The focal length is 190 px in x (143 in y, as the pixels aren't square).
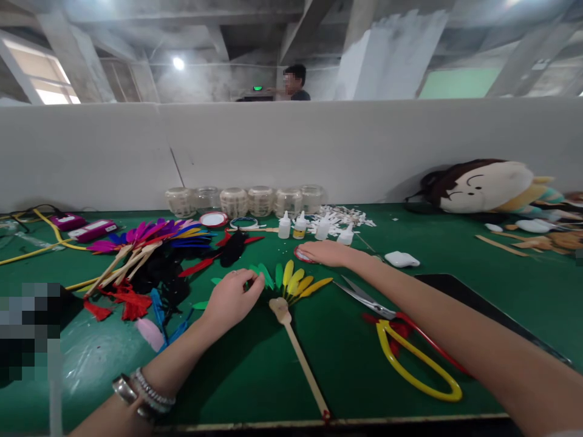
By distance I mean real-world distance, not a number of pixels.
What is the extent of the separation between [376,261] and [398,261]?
0.135 meters

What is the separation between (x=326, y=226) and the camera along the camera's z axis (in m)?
0.508

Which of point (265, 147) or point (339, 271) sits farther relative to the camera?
point (265, 147)

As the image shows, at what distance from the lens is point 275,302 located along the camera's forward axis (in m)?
0.314

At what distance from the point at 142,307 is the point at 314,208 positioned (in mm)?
557

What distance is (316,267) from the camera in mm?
418

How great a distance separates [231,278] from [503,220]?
0.842 m

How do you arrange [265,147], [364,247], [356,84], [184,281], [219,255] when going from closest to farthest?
[184,281] → [219,255] → [364,247] → [265,147] → [356,84]

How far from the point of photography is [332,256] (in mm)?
384

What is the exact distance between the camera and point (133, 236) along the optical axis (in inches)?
16.31

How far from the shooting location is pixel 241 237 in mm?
480

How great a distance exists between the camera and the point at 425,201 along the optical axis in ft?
2.554

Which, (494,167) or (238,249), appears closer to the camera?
(238,249)

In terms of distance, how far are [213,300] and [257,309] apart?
77mm

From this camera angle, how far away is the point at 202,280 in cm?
34.2

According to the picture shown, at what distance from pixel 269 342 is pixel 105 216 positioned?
723 mm

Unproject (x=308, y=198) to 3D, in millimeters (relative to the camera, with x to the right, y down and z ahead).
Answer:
(50, -87, 657)

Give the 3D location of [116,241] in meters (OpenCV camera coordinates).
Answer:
(-0.448, 0.078, 0.410)

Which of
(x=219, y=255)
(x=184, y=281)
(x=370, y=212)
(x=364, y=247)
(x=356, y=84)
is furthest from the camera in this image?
(x=356, y=84)

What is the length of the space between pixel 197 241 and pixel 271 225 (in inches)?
8.65

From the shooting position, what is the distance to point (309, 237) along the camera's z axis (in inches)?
20.68

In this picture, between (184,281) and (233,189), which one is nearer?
(184,281)

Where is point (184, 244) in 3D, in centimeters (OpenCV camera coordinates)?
(-26.0, 8.3, 42.0)
